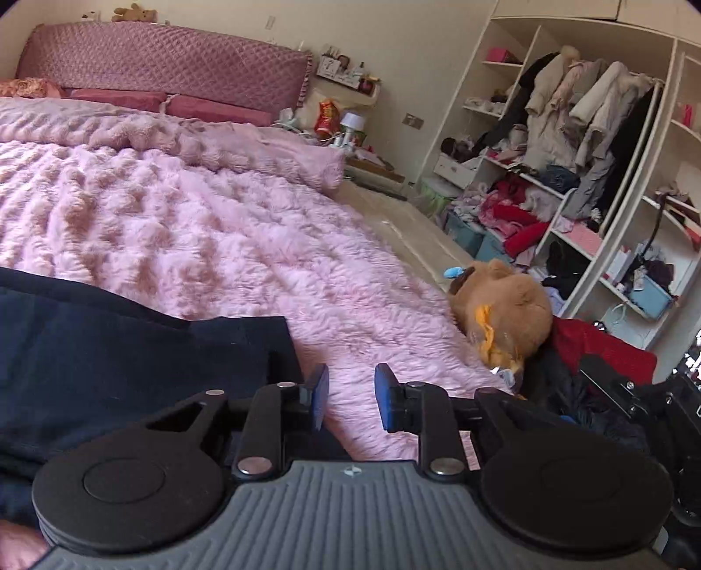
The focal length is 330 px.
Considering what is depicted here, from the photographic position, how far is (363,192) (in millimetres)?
1123

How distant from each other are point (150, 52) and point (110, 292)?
5.965ft

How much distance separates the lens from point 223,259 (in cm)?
33.0

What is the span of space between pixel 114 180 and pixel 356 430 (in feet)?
1.63

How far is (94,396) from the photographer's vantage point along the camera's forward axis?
14.5 cm

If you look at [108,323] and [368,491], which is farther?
[108,323]

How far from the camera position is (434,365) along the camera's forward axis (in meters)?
0.26

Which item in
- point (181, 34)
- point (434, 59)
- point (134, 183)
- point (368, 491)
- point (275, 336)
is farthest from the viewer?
point (434, 59)

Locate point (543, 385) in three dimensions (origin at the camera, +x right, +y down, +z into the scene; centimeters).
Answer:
(27.2, 13.0, 39.2)

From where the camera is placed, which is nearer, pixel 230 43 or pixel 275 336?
pixel 275 336

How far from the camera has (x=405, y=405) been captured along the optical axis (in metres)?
0.10

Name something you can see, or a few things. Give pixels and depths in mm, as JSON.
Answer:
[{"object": "quilted headboard", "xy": [167, 62], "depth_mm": 1223}, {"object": "pink fluffy blanket", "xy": [219, 228], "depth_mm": 388}, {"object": "brown teddy bear", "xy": [504, 307], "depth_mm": 424}]

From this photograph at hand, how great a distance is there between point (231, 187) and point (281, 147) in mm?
404

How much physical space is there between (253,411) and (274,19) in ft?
7.31

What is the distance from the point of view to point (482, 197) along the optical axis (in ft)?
6.59

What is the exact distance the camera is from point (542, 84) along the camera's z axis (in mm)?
1390

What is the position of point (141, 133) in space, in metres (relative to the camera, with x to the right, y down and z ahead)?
(-0.458, -0.351, 0.553)

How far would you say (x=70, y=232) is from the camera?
0.833 ft
